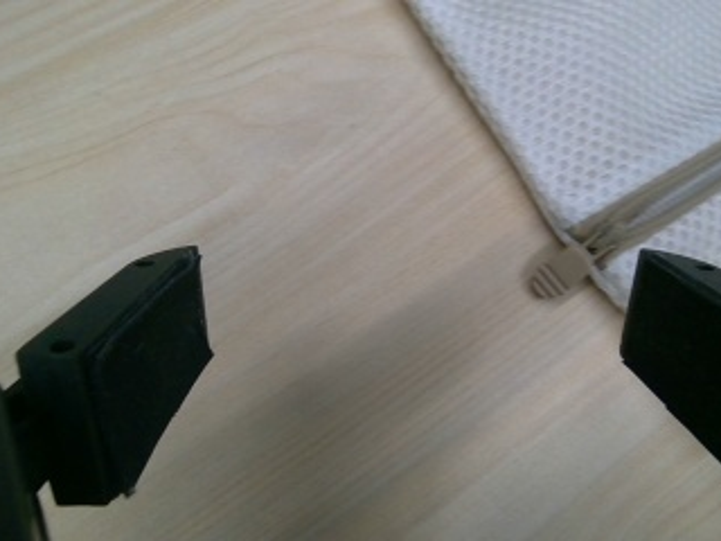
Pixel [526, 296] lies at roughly 14.2cm from the camera.
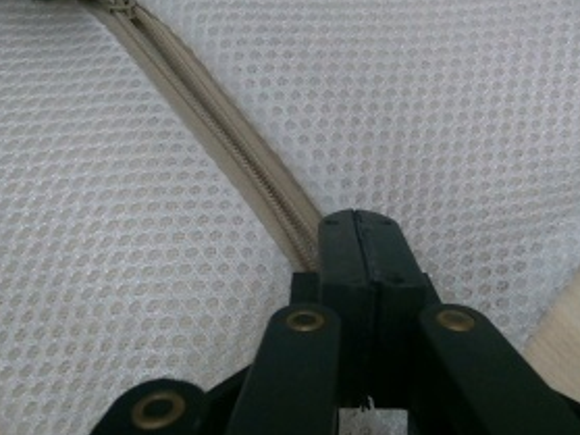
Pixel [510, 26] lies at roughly 13.1cm from the camera.
